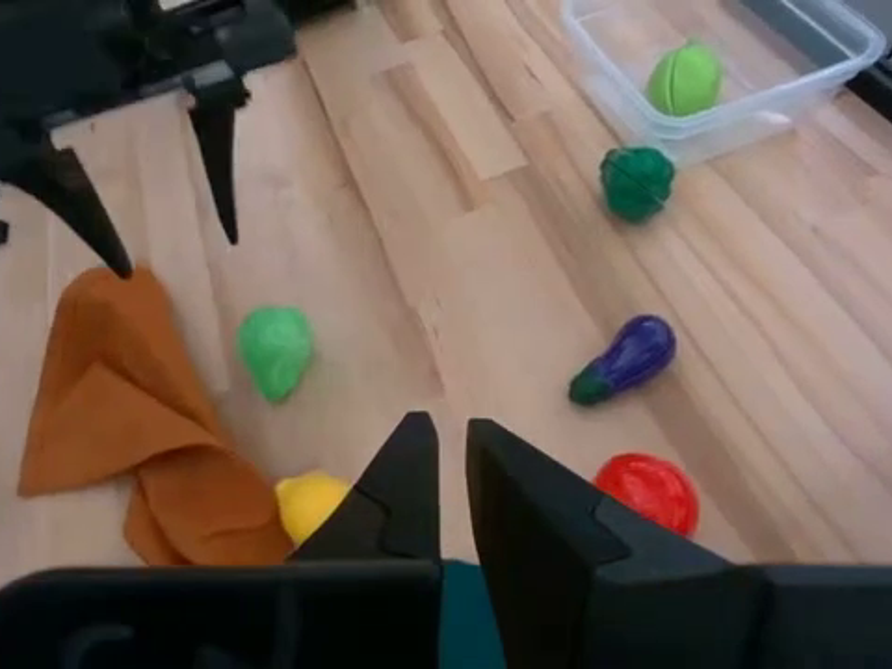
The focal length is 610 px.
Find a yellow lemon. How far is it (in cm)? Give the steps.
Position in the image: (311, 493)
Edge pixels: (282, 521), (328, 475)
Size in the image = √((328 − 282)² + (521 − 475)²) = 65 px
Actual size ≈ 3.6 cm
Distance from the camera = focal length × actual size / size in the image = 610 × 3.6 / 65 = 33.8 cm
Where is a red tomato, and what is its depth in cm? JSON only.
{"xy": [642, 480], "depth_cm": 31.7}
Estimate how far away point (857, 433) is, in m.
0.346
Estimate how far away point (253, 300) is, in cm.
46.9
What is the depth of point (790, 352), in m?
0.377
